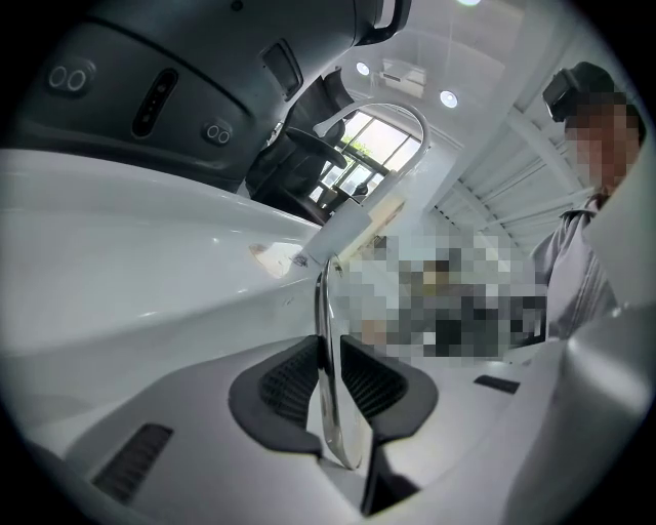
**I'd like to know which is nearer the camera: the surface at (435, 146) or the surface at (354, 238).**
Going with the surface at (354, 238).

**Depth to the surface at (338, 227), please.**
Roughly 23.5 centimetres.

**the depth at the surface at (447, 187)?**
It's 264.6 centimetres away.

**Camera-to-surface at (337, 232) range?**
23.8 centimetres.

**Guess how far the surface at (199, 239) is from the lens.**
Estimated at 10.0 centimetres.

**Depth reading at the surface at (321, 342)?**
Somewhere near 10.2 centimetres.

